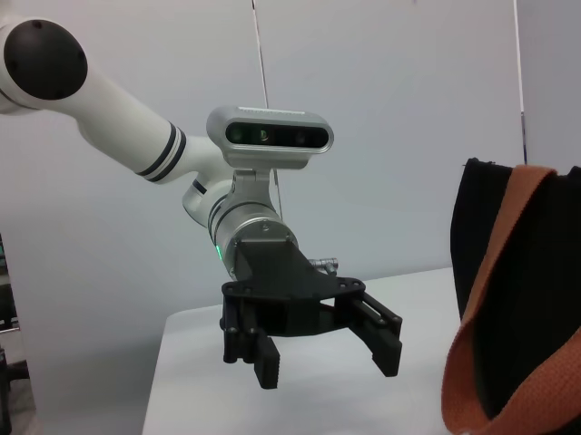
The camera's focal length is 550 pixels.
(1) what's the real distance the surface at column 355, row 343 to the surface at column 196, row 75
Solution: The surface at column 355, row 343 and the surface at column 196, row 75 sit about 46.2 cm from each other.
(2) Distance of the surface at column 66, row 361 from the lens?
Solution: The camera sees the surface at column 66, row 361 at a depth of 84.9 cm.
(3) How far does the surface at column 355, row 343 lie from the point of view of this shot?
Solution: The distance from the camera to the surface at column 355, row 343 is 69.6 cm.
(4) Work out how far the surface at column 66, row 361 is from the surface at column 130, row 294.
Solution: The surface at column 66, row 361 and the surface at column 130, row 294 sit about 13.8 cm from each other.
